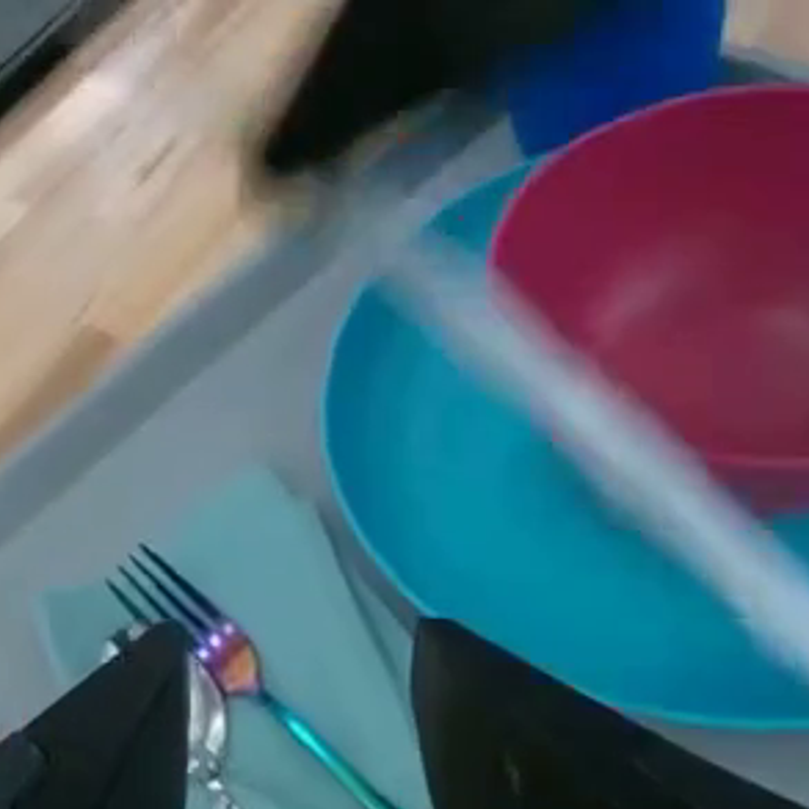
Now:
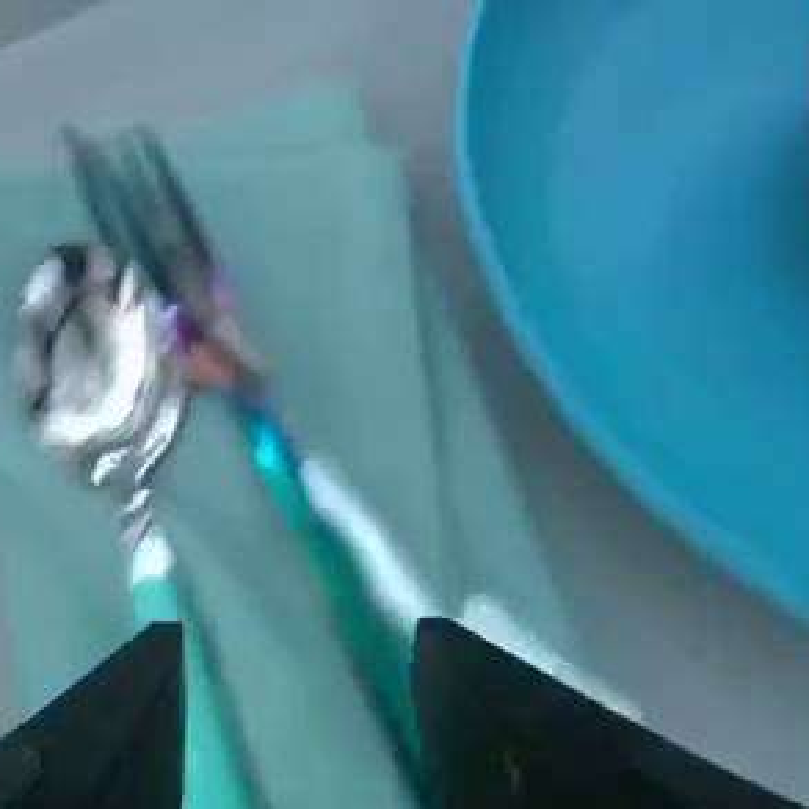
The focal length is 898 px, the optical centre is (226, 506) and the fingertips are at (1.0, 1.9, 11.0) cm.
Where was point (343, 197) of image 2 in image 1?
[284, 537]
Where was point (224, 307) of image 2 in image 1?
[233, 636]
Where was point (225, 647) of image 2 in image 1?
out of view
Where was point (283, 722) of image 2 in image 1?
out of view
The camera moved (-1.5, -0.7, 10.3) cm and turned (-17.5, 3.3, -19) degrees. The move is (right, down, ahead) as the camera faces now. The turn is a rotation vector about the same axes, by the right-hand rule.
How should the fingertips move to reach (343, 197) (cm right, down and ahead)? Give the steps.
Same point in image 1: (284, 537)
Lens distortion: small
Corrected for the turn = (284, 537) rotated by (17.5, -3.3, 19) degrees = (267, 271)
Disparity in x = 267 - 343 = -76 px
Pixels from centre = 267 - 226 = 41 px
Depth = (focal length * move right - pixels from centre * move ahead) / disparity = (898 * (-1.5) - 41 * 10.3) / (-76) = (-1347 - 422.3) / (-76) = -1769.3 / (-76) = 23.3 cm
Right of the camera = (x - centre x) * depth / focal length = (343 - 226) * 23.3 / 898 = 3.0 cm
Down from the camera = (y - centre y) * depth / focal length = (197 - 506) * 23.3 / 898 = -8.0 cm
Offset = (right, down, depth) - fingertips = (3.0, -8.0, 23.3) - (1.0, 1.9, 11.0) = (2.0, -9.9, 12.3) cm
Between the fingers? no
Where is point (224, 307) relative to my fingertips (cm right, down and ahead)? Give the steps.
Same point in image 1: (233, 636)
Lens distortion: small
Corrected for the turn = (233, 636) rotated by (17.5, -3.3, 19) degrees = (184, 351)
Disparity in y = 351 - 307 = 44 px
Pixels from centre = 351 - 506 = -155 px
Depth = (focal length * move down - pixels from centre * move ahead) / disparity = (898 * (-0.7) - (-155) * 10.3) / 44 = (-628.6 - (-1596.5)) / 44 = 967.9 / 44 = 22.0 cm
Right of the camera = (x - centre x) * depth / focal length = (224 - 226) * 22.0 / 898 = 0.0 cm
Down from the camera = (y - centre y) * depth / focal length = (307 - 506) * 22.0 / 898 = -4.9 cm
Offset = (right, down, depth) - fingertips = (0.0, -4.9, 22.0) - (1.0, 1.9, 11.0) = (-1.0, -6.8, 11.0) cm
Between the fingers? no
